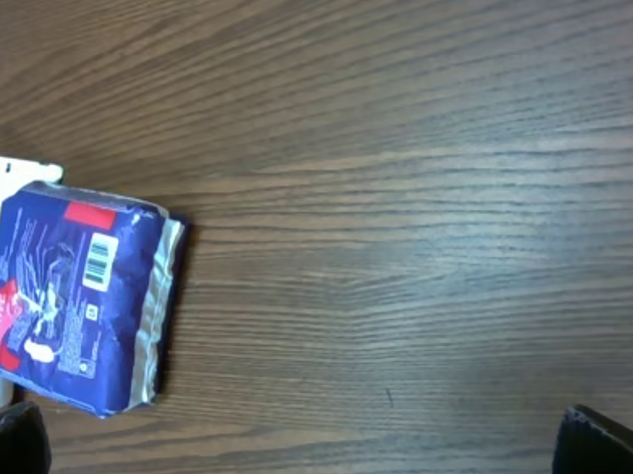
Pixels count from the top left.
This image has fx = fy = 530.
- do the fingertips undershoot the purple pack when the gripper goes 39 centimetres forward? Reply YES or NO.
- NO
- Would the fingers be to the left of the purple pack in this picture? Reply YES or NO.
- NO
